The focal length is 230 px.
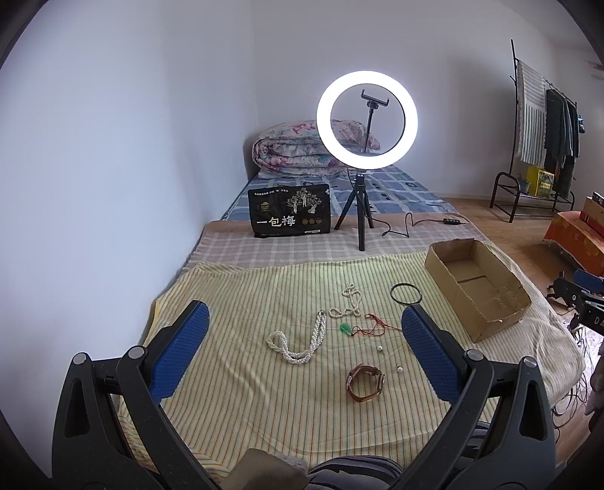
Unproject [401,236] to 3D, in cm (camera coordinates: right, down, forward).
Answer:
(29.5, -0.3, 65.7)

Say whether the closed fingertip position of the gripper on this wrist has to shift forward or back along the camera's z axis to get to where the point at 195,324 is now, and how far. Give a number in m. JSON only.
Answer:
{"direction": "back", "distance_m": 0.038}

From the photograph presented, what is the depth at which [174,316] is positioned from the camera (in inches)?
15.76

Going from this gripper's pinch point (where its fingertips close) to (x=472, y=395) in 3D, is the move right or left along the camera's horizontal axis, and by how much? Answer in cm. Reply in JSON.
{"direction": "right", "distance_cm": 5.1}

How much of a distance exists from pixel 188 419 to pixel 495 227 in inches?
79.80

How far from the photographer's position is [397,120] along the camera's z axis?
155.7cm

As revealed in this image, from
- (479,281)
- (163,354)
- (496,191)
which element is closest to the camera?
(163,354)

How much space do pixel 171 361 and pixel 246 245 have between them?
0.584 m

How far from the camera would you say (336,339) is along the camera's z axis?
1.208 feet

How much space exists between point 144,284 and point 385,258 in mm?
563

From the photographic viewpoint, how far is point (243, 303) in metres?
0.445

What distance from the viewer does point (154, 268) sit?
1.445 ft

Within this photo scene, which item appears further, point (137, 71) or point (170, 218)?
point (170, 218)

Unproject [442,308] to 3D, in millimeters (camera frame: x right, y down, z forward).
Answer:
(282, 144, 395)

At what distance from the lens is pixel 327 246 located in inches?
24.82

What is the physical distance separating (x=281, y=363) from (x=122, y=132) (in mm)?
508

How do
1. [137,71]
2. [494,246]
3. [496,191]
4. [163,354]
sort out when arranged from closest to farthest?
[163,354] < [137,71] < [494,246] < [496,191]

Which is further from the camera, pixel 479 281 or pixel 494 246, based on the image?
pixel 494 246

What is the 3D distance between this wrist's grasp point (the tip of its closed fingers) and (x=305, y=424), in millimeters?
244

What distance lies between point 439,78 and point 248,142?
1.631m

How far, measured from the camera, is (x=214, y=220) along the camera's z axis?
822mm

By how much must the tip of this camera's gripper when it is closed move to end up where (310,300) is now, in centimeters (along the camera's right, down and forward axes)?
(1.6, 9.1, 32.2)

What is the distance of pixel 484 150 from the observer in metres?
1.594

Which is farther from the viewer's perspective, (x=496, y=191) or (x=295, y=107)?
(x=496, y=191)

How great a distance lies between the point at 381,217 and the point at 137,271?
73.4cm

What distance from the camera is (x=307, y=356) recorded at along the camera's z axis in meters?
0.336

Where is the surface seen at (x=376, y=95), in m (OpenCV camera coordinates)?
(0.179, -0.346, 0.467)
